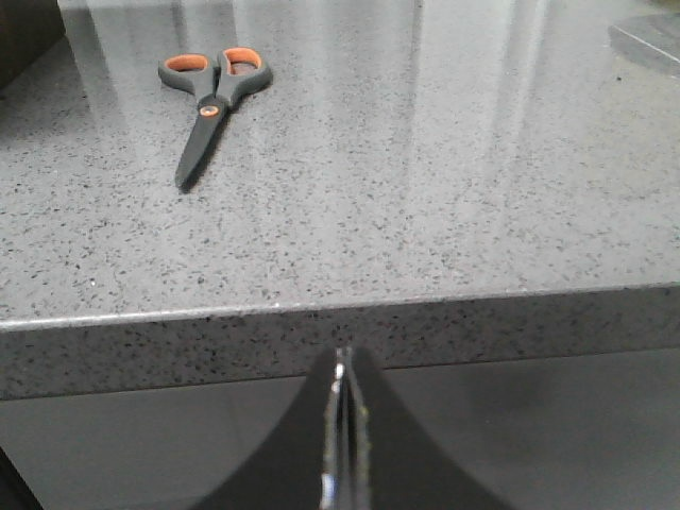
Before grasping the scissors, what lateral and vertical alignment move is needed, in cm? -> 8.7 cm left, then 5.2 cm up
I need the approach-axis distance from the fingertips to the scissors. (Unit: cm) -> About 28.6 cm
